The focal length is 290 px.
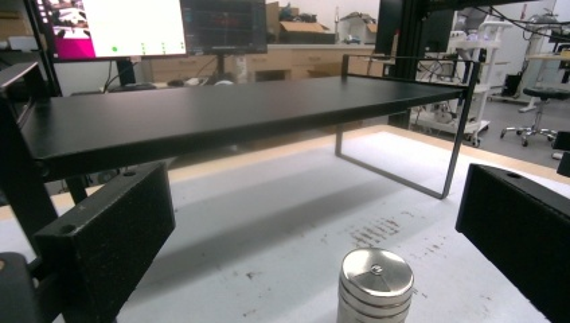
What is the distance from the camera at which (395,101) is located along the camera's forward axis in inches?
11.04

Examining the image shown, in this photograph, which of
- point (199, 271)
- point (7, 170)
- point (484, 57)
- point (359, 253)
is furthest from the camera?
point (484, 57)

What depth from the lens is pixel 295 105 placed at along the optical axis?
25.7 centimetres

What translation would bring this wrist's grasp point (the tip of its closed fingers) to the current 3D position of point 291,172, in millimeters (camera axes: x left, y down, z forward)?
(0, 10, 363)

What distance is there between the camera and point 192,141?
175 mm

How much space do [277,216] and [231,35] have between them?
162.7 centimetres

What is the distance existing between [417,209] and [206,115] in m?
0.295

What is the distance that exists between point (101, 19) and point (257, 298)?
158.0cm

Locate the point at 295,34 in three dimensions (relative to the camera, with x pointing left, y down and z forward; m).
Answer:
(-0.095, -1.259, 2.871)

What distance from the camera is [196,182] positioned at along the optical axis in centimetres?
44.3

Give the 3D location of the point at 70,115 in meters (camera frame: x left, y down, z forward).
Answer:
(0.163, -0.036, 0.219)

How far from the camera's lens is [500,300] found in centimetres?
24.5

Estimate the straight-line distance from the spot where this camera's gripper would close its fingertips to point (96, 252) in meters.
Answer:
0.073

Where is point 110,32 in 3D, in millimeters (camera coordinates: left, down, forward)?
(831, -614, 1378)

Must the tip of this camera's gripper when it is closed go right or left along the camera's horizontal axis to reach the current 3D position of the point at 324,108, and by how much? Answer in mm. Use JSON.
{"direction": "right", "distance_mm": 23}

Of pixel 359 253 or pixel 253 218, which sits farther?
pixel 253 218

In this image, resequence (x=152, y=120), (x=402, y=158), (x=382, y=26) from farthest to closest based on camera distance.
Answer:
(x=382, y=26) → (x=402, y=158) → (x=152, y=120)

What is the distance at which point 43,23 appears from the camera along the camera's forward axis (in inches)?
48.80

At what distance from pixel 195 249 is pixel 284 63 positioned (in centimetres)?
270.2

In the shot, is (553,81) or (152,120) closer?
(152,120)

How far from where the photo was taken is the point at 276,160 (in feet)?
1.717

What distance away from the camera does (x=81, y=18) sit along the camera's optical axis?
130.2cm

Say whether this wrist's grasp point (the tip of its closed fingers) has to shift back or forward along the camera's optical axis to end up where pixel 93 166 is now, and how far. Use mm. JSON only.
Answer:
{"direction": "forward", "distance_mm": 35}

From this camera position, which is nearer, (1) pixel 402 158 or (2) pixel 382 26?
(1) pixel 402 158

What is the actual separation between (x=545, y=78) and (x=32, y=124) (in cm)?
574.5

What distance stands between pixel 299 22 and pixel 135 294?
3.223 meters

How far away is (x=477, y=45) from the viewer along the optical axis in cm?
221.9
